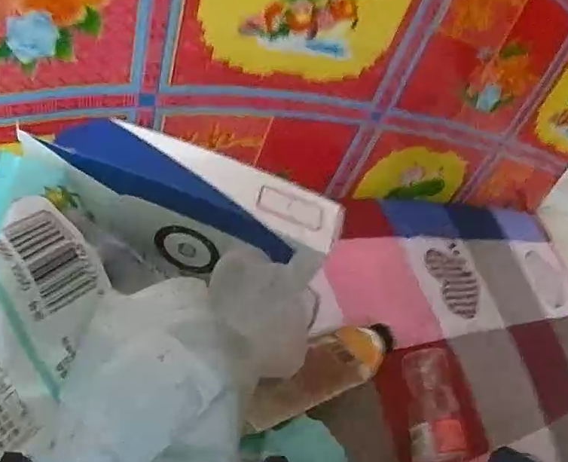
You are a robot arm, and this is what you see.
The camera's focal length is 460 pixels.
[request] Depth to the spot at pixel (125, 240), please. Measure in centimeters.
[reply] 21.6 centimeters
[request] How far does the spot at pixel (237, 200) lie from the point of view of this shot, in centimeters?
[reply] 19.3 centimeters
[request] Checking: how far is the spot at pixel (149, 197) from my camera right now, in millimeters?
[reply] 193 millimeters
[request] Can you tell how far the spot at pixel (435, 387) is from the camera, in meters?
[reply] 0.239 meters
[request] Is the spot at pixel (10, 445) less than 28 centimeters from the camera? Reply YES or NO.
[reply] YES
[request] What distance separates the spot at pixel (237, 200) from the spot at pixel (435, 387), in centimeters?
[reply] 14.9 centimeters
